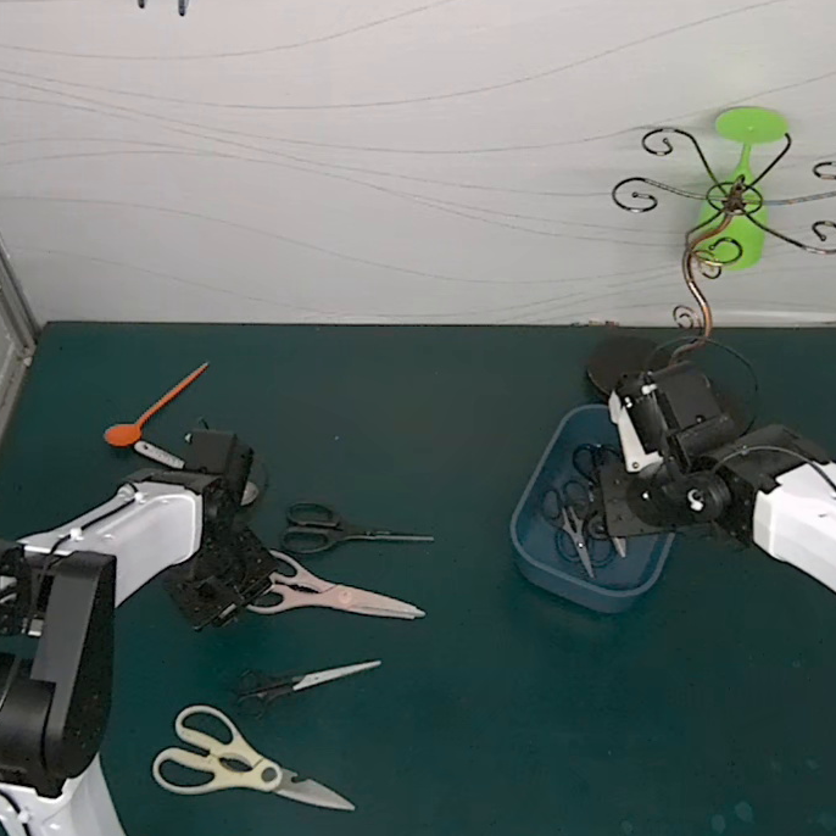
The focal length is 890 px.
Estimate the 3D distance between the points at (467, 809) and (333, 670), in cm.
19.2
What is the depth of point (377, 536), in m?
1.024
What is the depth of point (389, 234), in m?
1.156
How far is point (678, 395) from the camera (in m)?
0.686
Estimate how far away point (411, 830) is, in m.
0.823
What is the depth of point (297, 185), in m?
1.095
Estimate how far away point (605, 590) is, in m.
0.914
